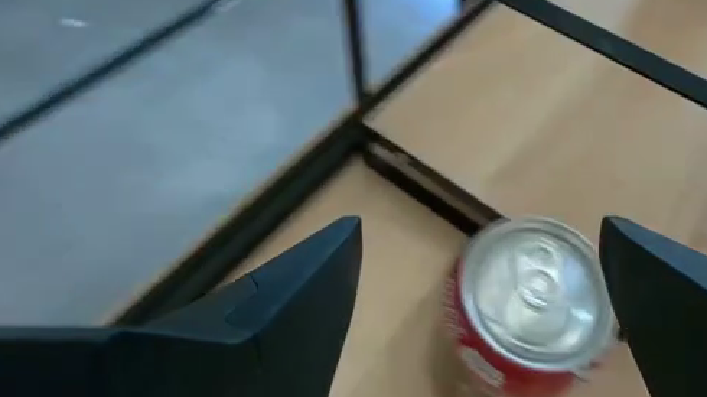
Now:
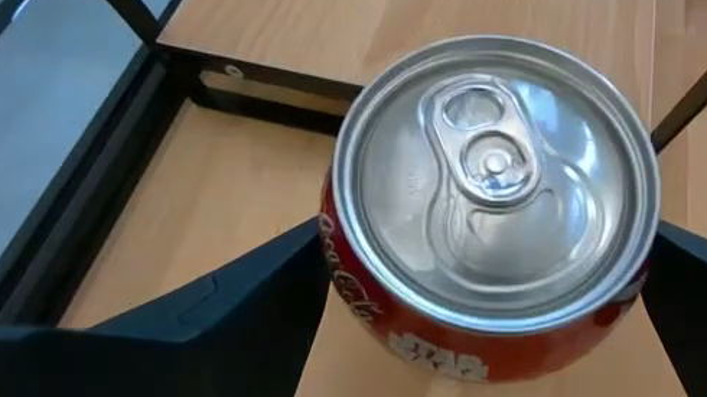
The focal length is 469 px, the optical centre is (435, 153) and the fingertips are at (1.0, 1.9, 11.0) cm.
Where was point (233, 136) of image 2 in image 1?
[379, 193]
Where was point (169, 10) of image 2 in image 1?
[382, 93]
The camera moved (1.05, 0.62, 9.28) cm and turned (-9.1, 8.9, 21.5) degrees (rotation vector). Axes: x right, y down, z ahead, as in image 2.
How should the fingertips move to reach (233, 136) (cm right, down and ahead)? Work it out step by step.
Match in image 1: (379, 193)
Lens distortion: small
Without the rotation = (379, 193) rotated by (9.1, -8.9, -21.5) degrees = (310, 152)
Shift in x = 310 - 233 = 77 px
Pixels from centre = 310 - 435 = -125 px
Depth = (focal length · move right - pixels from centre · move ahead) / shift = (469 · 1.05 - (-125) · 9.28) / 77 = (492.45 - (-1160)) / 77 = 1652.45 / 77 = 21.5 cm
Right of the camera = (x - centre x) · depth / focal length = (233 - 435) · 21.5 / 469 = -9.3 cm
Down from the camera = (y - centre y) · depth / focal length = (136 - 153) · 21.5 / 469 = -0.8 cm
From the fingertips = (right, down, depth) - fingertips = (-9.3, -0.8, 21.5) - (1.0, 1.9, 11.0) = (-10.3, -2.7, 10.5) cm
Between the fingers? no
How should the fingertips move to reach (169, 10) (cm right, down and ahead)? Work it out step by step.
Match in image 1: (382, 93)
Lens distortion: small
Without the rotation = (382, 93) rotated by (9.1, -8.9, -21.5) degrees = (271, 53)
Shift in x = 271 - 169 = 102 px
Pixels from centre = 271 - 435 = -164 px
Depth = (focal length · move right - pixels from centre · move ahead) / shift = (469 · 1.05 - (-164) · 9.28) / 102 = (492.45 - (-1521.92)) / 102 = 2014.37 / 102 = 19.7 cm
Right of the camera ≈ -11.3 cm
Down from the camera ≈ -6.1 cm
From the fingertips = (right, down, depth) - fingertips = (-11.3, -6.1, 19.7) - (1.0, 1.9, 11.0) = (-12.3, -8.0, 8.7) cm
Between the fingers? no
